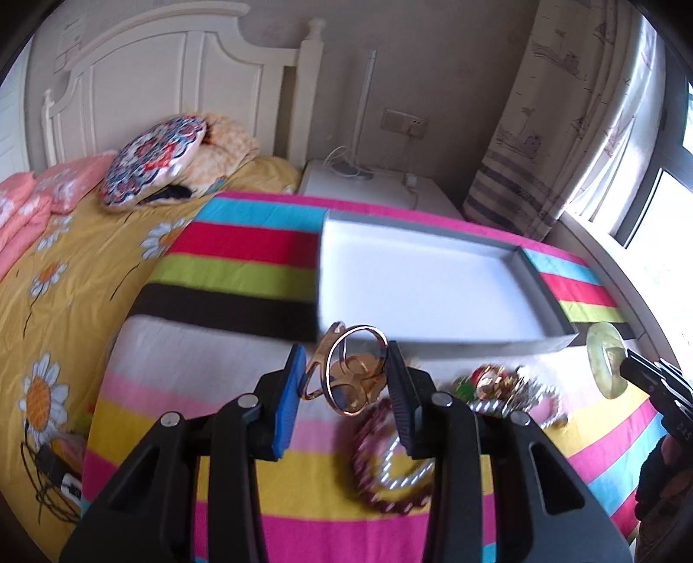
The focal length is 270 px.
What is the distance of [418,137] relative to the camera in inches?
35.68

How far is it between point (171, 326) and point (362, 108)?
2.869 ft

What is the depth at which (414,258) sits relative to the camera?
1.007 feet

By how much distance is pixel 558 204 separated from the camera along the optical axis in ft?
1.66

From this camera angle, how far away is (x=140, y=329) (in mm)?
179

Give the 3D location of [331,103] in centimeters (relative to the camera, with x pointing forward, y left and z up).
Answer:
(80.3, 5.0, 65.8)

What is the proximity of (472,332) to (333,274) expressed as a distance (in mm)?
149

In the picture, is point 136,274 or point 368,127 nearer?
point 136,274

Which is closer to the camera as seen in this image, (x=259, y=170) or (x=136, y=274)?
(x=136, y=274)

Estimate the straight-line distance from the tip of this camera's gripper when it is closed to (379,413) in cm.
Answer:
5.9

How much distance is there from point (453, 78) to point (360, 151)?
19.37 inches

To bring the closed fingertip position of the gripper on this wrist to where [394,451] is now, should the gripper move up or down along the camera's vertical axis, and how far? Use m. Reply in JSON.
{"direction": "down", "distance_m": 0.077}

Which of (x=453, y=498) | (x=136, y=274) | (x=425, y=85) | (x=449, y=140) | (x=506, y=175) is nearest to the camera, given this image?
(x=453, y=498)

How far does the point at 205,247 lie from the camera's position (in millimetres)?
267

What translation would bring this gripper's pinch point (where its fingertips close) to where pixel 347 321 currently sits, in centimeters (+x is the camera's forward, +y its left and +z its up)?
(9.5, -0.2, 0.5)

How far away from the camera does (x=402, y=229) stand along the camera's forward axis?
317 millimetres

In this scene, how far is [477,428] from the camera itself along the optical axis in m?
0.06

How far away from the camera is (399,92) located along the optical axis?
78.1 centimetres

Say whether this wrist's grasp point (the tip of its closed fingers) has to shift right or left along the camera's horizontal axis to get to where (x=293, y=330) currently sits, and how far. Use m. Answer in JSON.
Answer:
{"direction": "left", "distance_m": 0.042}

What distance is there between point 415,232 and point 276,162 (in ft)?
2.30

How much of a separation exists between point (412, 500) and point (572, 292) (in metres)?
0.44

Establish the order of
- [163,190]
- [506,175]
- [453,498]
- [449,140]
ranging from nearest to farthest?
[453,498] → [163,190] → [506,175] → [449,140]

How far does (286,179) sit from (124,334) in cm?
70.9

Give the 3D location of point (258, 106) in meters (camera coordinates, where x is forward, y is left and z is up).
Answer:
(0.759, 0.309, 0.638)

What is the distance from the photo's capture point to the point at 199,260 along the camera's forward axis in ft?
0.82

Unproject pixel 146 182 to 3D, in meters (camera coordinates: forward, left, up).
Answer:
(0.485, 0.488, 0.251)

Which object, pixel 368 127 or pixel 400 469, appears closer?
pixel 400 469
